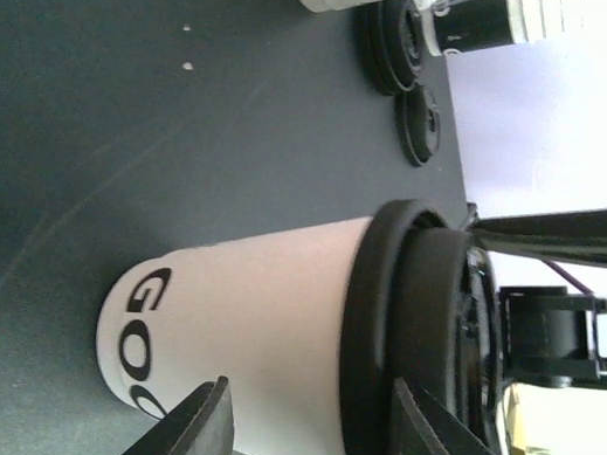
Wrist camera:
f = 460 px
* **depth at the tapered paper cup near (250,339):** 12 centimeters.
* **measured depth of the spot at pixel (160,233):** 19 centimeters.
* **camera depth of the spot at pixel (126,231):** 17 centimeters.
